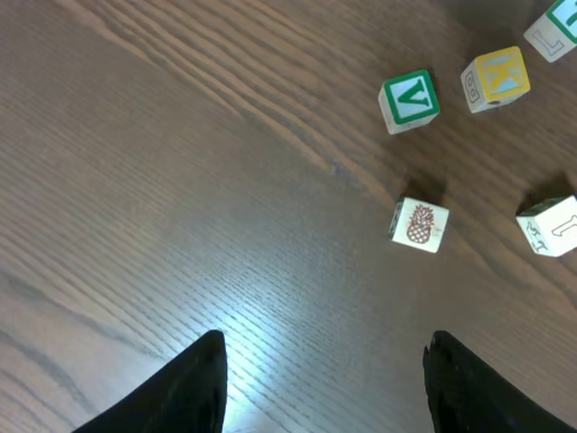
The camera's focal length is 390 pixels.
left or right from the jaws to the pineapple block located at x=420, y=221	Right
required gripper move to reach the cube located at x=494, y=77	11.1 cm right; 4.3 cm up; 19.3 cm forward
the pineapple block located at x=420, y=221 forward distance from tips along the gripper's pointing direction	15.4 cm
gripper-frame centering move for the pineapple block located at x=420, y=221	6.3 cm right; 4.1 cm down
